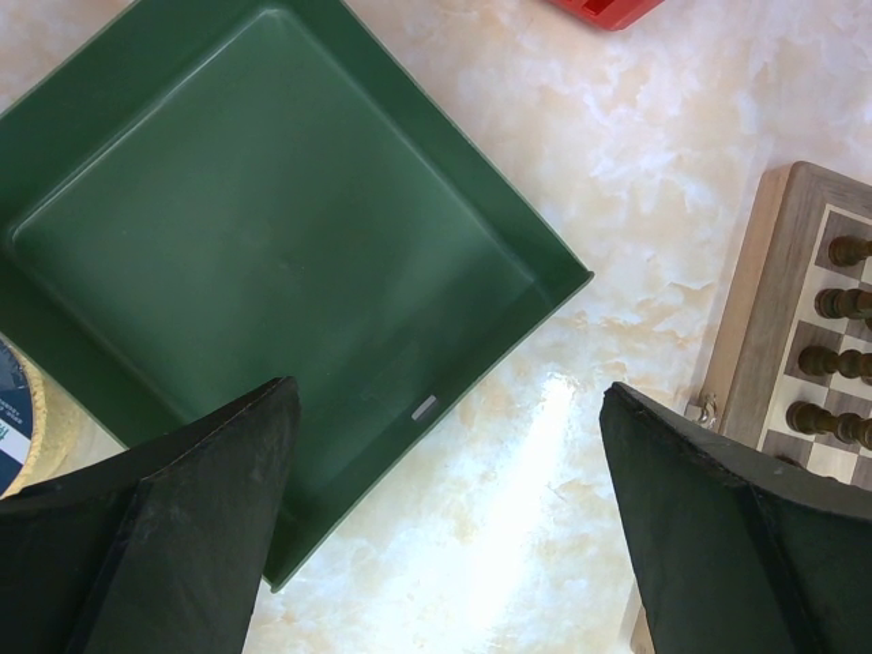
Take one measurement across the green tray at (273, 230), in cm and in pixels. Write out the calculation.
Actual size ≈ 19.8 cm
Opposite edges: (67, 61), (430, 428)
Size in pixels = sqrt((430 - 67)^2 + (428 - 61)^2) = 516 px
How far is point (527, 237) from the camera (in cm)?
24.8
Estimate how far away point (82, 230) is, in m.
0.25
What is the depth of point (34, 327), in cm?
21.3
